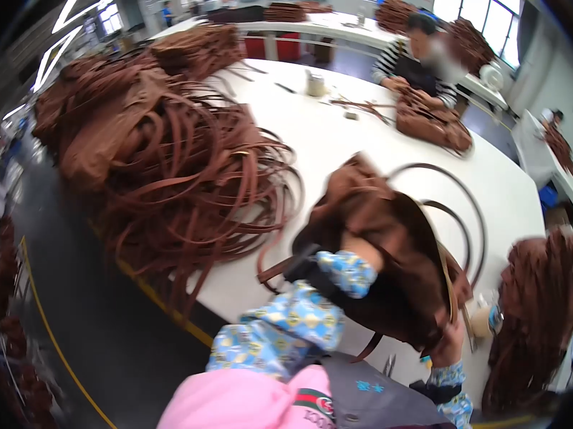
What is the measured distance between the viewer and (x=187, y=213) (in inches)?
19.46

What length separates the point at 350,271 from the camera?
0.259m

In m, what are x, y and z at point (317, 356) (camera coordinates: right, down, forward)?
(0.049, 0.215, 0.281)

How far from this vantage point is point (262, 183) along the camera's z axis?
61.8 cm

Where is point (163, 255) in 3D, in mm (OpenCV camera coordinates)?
(-306, 103, 482)

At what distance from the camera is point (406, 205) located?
0.294 metres

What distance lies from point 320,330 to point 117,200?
0.524 meters

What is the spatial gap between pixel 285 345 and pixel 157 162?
0.446 metres

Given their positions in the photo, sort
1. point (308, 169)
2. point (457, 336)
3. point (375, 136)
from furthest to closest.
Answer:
point (375, 136) → point (308, 169) → point (457, 336)

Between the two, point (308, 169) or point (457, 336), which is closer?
point (457, 336)

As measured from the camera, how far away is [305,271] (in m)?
0.293

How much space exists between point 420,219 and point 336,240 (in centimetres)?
13.5

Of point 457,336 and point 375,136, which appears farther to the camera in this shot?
point 375,136

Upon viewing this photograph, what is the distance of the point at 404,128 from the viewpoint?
28.24 inches

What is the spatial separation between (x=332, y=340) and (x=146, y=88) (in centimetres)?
69.7

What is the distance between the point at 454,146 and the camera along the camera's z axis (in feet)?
2.234

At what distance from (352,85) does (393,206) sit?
2.898 feet

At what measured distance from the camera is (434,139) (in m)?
0.690

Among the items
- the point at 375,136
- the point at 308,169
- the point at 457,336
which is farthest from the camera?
the point at 375,136

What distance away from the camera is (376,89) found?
889mm

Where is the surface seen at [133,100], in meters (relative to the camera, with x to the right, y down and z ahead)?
(-0.420, -0.320, 0.436)

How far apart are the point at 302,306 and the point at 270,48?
7.621ft

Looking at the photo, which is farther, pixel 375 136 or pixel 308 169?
pixel 375 136
